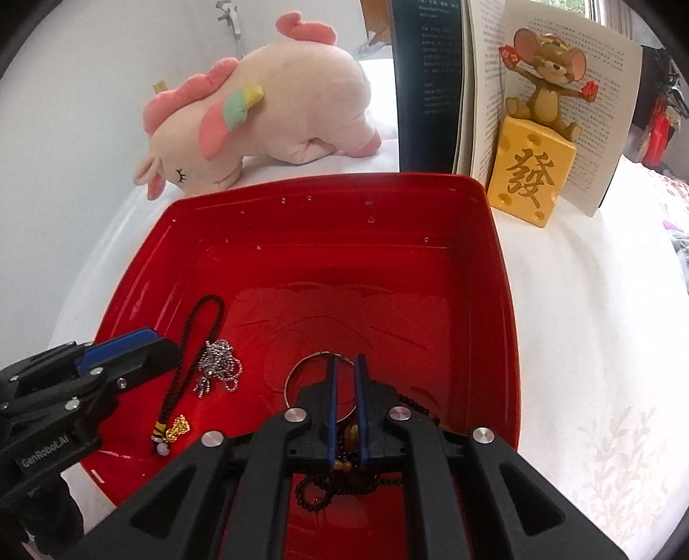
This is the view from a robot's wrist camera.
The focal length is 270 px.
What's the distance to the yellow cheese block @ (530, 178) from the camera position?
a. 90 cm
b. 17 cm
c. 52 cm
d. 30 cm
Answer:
b. 17 cm
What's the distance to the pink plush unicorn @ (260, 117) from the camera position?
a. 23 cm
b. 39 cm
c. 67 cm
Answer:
a. 23 cm
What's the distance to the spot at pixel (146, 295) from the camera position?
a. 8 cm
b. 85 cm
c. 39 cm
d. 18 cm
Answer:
d. 18 cm
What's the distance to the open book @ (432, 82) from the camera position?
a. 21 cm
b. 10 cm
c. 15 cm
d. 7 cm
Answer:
c. 15 cm
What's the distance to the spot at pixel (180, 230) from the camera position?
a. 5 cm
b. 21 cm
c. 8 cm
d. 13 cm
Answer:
b. 21 cm
